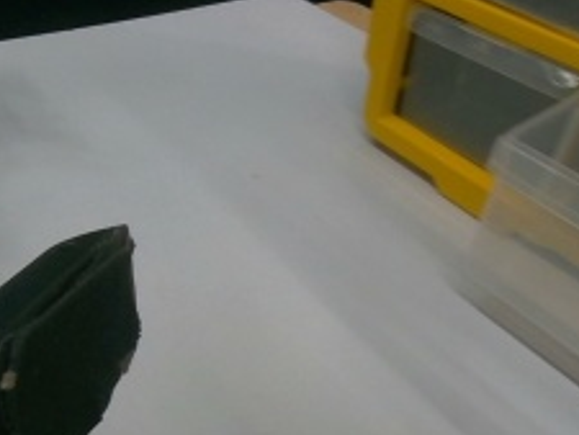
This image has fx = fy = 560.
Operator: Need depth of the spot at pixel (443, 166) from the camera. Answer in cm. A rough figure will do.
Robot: 35
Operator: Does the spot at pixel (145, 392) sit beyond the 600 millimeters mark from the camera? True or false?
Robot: false
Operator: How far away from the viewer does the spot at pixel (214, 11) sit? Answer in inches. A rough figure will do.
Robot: 22
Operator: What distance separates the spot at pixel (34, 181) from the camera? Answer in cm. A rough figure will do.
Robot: 34
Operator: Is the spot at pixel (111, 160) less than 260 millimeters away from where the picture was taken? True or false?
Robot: false
